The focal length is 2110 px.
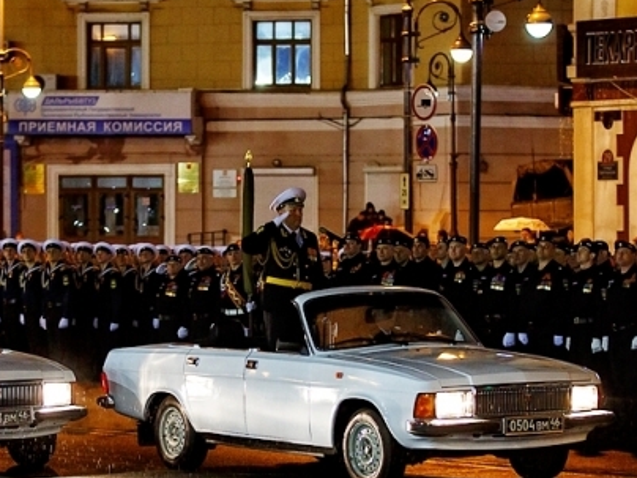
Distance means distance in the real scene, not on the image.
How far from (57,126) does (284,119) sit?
543cm

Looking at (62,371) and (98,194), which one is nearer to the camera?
(62,371)

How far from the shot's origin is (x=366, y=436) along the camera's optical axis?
595 inches

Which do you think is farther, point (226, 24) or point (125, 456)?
point (226, 24)

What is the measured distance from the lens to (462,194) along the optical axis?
45953 mm

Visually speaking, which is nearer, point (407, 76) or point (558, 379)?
point (558, 379)

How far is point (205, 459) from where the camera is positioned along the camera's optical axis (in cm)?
1759

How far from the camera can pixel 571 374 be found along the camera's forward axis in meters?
15.2

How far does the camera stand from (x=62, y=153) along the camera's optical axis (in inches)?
2000

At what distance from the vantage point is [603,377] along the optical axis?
22.8m

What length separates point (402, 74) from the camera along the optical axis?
159ft

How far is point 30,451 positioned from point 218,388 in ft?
5.63

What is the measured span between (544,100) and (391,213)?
14.0ft

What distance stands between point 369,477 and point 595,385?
176 centimetres

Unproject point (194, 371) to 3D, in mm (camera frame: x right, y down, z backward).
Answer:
(-977, 1046, -16648)

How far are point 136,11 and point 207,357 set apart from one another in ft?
115

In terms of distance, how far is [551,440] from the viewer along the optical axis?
14896mm

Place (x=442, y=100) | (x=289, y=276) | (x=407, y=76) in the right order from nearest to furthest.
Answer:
(x=289, y=276), (x=407, y=76), (x=442, y=100)

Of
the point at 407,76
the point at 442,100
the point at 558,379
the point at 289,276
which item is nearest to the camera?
the point at 558,379

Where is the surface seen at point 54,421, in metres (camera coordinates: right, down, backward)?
(-2.06, 1.43, -16.42)

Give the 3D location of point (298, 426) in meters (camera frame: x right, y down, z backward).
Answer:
(-0.14, 1.38, -15.54)

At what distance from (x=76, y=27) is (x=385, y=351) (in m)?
36.5

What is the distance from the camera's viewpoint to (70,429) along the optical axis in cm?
2081
